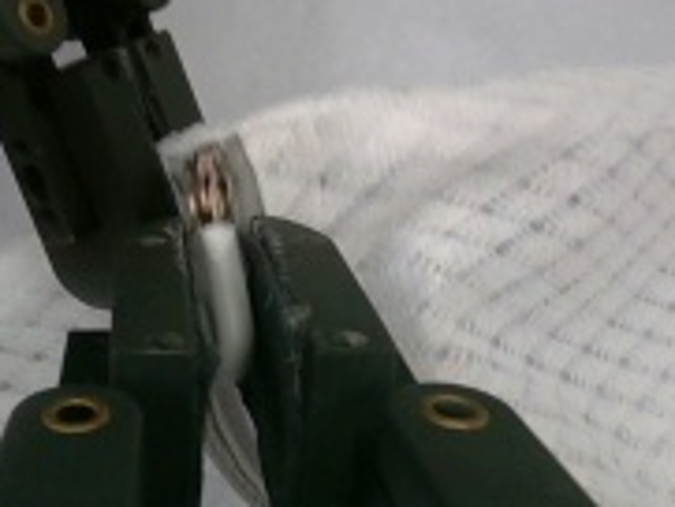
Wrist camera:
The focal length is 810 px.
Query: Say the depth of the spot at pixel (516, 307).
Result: 14.7 centimeters
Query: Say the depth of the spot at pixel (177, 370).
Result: 7.1 centimeters
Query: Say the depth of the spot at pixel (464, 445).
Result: 6.7 centimeters
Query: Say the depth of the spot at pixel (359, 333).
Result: 7.5 centimeters
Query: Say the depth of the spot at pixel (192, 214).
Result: 10.4 centimeters
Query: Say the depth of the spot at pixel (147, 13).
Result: 12.0 centimeters
